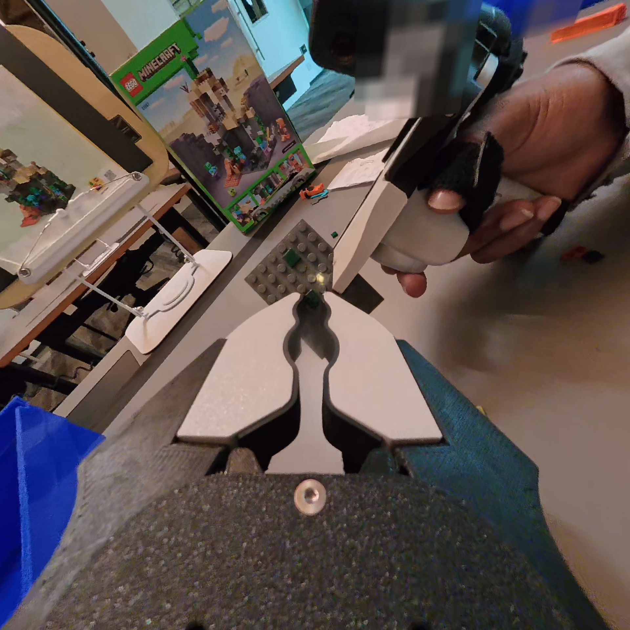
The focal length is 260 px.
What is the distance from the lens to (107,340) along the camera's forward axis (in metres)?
2.579

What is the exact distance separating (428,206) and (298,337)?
93 mm

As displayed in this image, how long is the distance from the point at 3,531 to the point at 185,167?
511mm

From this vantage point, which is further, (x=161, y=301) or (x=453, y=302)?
(x=161, y=301)

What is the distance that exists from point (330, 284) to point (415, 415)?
0.090 metres

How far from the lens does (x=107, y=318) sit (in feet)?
9.469

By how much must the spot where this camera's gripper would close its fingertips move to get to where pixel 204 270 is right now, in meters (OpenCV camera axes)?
(-0.208, -0.074, 0.355)

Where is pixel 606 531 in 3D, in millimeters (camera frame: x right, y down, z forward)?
(125, 93, 113)

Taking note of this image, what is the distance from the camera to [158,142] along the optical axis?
1.362 feet

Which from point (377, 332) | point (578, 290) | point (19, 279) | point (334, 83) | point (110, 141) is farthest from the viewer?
point (334, 83)

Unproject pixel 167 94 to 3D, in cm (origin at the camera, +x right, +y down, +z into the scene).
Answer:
(-21.3, -31.7, 38.1)

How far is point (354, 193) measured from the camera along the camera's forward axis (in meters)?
0.396

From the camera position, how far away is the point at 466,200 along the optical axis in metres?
0.121

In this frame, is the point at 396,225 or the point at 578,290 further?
the point at 578,290

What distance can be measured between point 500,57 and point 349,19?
85 mm

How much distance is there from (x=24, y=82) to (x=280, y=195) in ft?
1.178

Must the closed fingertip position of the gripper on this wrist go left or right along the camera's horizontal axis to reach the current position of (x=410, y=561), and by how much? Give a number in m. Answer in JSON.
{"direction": "right", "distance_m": 0.016}

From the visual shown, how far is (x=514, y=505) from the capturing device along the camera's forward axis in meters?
0.052

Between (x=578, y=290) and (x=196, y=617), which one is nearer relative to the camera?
(x=196, y=617)

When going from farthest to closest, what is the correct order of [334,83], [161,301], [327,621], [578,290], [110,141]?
[334,83] > [161,301] > [110,141] > [578,290] > [327,621]

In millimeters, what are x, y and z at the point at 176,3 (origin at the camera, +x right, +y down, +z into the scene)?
(-1886, -4239, 3596)

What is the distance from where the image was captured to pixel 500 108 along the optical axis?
13.0 cm

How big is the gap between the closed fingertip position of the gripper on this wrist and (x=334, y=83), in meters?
5.650

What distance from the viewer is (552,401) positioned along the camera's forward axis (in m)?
0.147

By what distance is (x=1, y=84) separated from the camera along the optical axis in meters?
0.335

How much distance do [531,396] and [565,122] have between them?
145mm

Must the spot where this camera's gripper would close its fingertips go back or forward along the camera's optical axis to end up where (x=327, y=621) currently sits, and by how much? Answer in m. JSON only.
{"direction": "back", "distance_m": 0.107}
